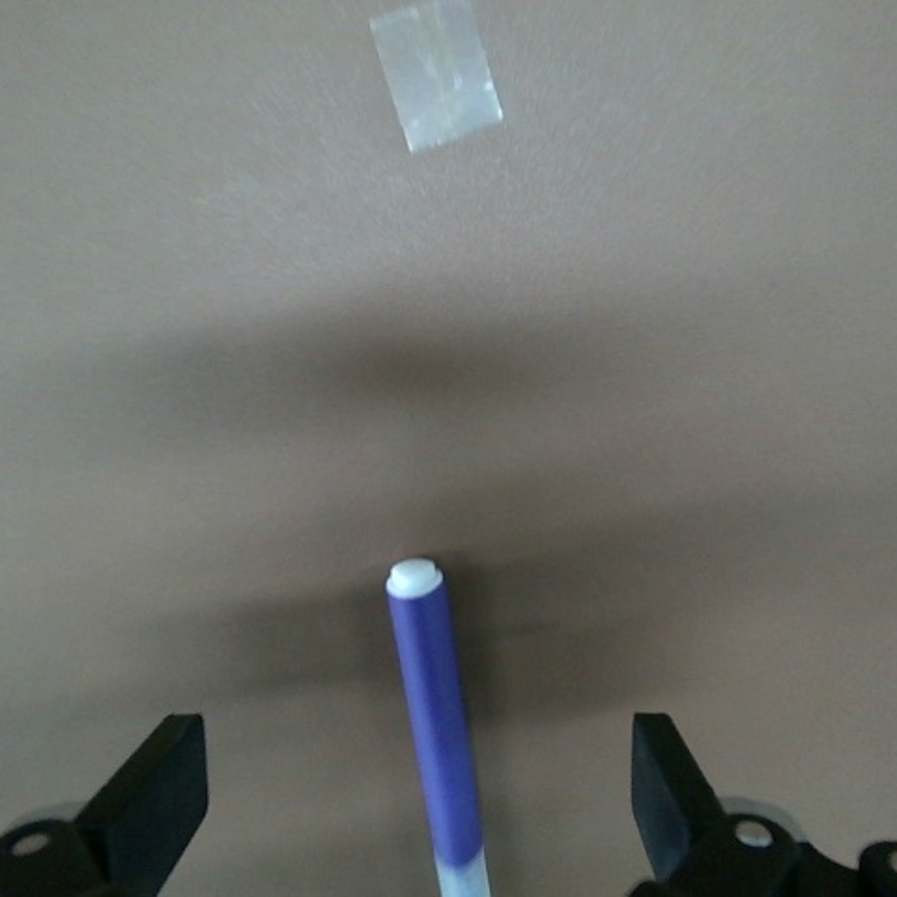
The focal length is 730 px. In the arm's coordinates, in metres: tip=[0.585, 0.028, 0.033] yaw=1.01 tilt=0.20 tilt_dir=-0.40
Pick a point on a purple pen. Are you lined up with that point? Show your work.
Purple pen: pixel (436, 720)
Where the gripper would land: (423, 653)
Error right in the image ≈ 0.003 m
Error up in the image ≈ -0.022 m
Image right, in the arm's axes = (cos(yaw), sin(yaw)) = (cos(1.01), sin(1.01)) = (0.532, 0.847)
Image up, in the arm's axes = (-sin(yaw), cos(yaw)) = (-0.847, 0.532)
Move = error right * image right + error up * image up = 0.003 * (0.532, 0.847) + (-0.022) * (-0.847, 0.532) = (0.020, -0.009) m
Target = tip + move = (0.585, 0.028) + (0.020, -0.009) = (0.605, 0.019) m
Length of the move = sqrt(0.020^2 + (-0.009)^2) = 0.022 m
Lined up (within 0.02 m)? 0.022 >= 0.02, so no
